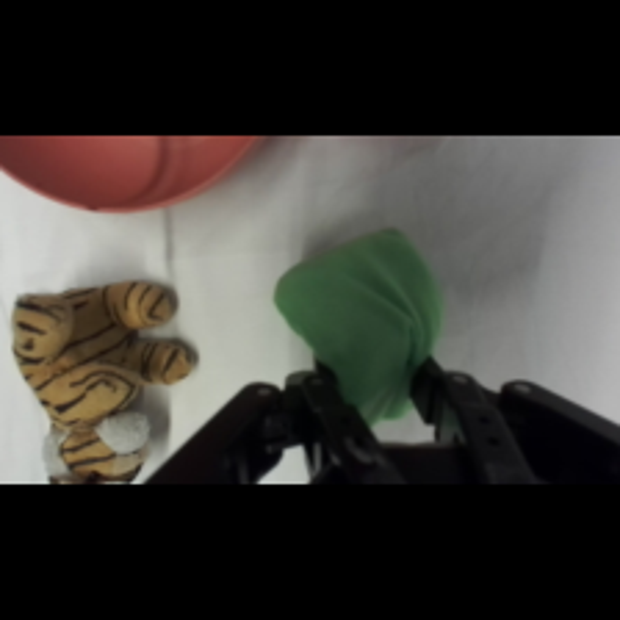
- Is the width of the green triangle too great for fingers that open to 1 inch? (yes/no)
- Yes.
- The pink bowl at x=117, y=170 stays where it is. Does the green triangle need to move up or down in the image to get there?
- Up.
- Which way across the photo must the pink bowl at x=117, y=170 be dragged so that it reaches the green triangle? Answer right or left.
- Right.
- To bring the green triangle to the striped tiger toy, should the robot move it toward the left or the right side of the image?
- Left.
